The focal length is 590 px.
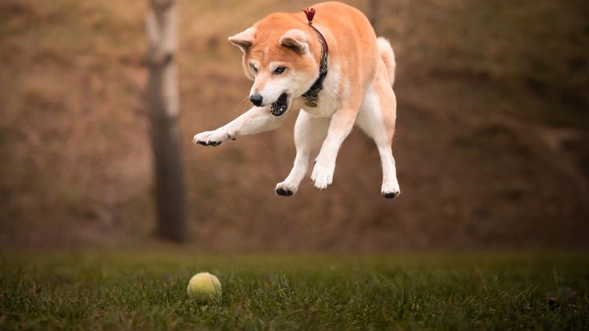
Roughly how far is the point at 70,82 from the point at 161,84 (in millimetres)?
5079

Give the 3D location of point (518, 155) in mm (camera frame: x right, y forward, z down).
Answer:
(5060, 13202, -217)

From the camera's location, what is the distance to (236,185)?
41.1 ft

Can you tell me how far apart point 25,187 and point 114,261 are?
5.64 m

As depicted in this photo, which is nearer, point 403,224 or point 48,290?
point 48,290

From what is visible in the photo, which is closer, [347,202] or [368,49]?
[368,49]

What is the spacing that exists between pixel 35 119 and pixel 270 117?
1092 cm

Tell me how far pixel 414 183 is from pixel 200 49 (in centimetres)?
602

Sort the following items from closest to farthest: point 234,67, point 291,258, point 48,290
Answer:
point 48,290 < point 291,258 < point 234,67

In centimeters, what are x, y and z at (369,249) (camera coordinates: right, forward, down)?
(154, 1203, 173)

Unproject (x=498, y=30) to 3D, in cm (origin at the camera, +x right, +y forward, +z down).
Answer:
(505, 1442, -332)

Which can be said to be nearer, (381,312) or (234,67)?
(381,312)

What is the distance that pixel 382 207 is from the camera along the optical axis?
495 inches

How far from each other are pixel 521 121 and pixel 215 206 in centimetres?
735

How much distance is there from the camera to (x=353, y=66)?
3.24m

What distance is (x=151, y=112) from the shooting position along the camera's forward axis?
9.56 m

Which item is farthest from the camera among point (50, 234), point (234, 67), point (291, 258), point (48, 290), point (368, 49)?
point (234, 67)

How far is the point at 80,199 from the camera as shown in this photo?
1193 centimetres

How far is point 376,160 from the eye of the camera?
13.0m

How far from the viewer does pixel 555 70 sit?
1446 centimetres

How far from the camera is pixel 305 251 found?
38.4 ft

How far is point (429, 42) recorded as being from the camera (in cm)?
1412

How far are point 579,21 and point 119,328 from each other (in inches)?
604
